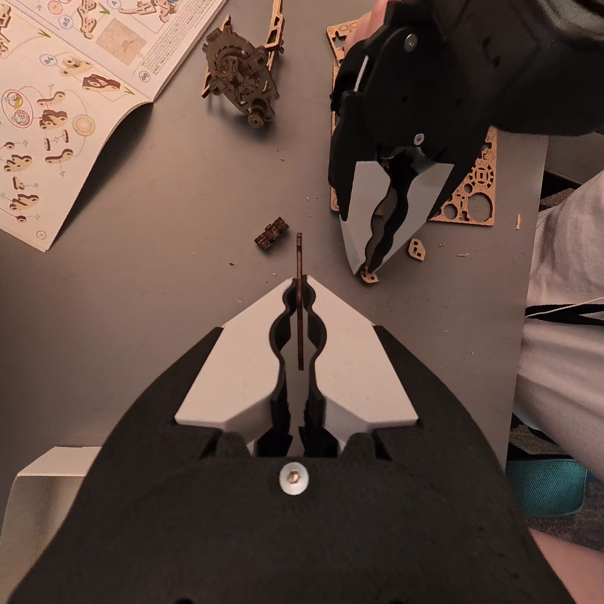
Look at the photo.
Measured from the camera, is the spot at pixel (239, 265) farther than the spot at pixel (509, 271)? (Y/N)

N.

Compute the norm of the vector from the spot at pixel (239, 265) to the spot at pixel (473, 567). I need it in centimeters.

21.5 cm.

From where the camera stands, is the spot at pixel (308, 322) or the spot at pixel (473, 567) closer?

The spot at pixel (473, 567).

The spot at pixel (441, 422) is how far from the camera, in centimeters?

6.4 cm.

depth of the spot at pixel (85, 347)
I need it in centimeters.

20.2 cm.

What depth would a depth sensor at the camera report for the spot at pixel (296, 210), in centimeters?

23.3 cm.

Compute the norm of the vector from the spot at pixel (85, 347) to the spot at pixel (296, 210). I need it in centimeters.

20.9 cm.

